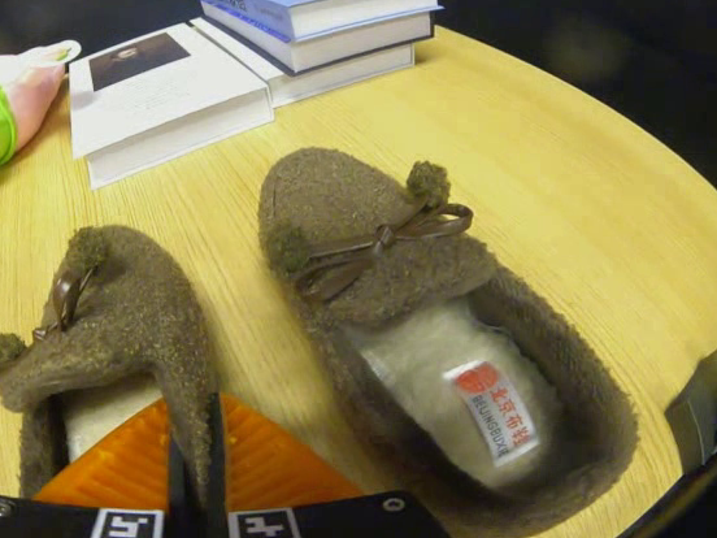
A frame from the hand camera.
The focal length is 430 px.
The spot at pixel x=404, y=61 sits 360 millimetres from the camera.
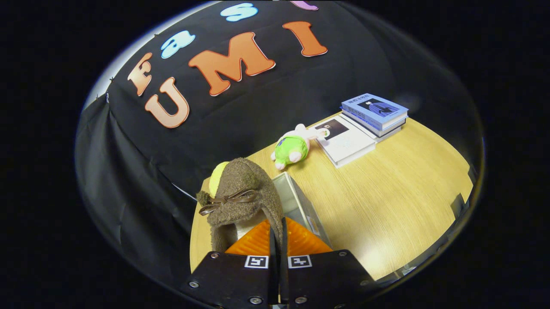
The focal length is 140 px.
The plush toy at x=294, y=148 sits 452 millimetres from the camera.
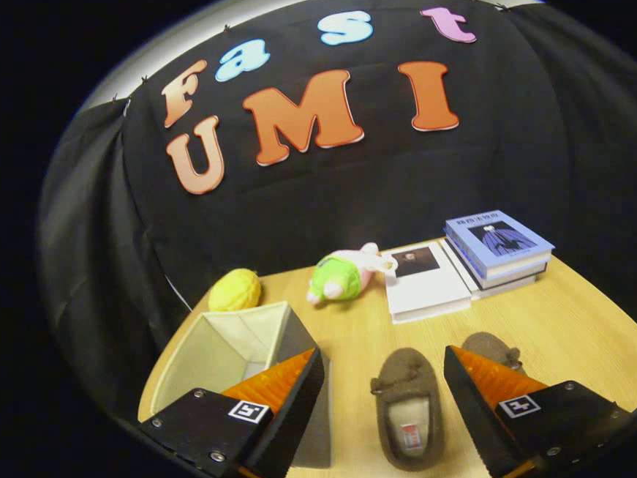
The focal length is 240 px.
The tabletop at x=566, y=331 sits 193 millimetres from the camera.
